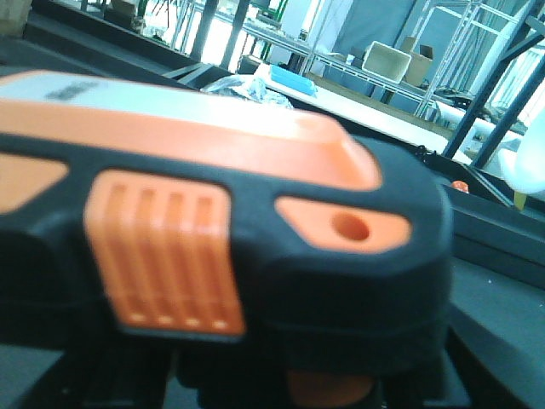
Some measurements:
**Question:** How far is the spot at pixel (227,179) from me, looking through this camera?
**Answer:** approximately 2.5 inches

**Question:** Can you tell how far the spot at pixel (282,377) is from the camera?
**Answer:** approximately 3.4 inches

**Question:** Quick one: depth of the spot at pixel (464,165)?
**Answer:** approximately 68.4 inches

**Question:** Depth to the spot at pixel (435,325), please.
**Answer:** approximately 2.5 inches

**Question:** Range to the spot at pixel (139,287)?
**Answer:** approximately 2.4 inches

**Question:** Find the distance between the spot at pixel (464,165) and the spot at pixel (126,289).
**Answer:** approximately 73.7 inches

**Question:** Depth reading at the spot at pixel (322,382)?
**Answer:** approximately 3.2 inches

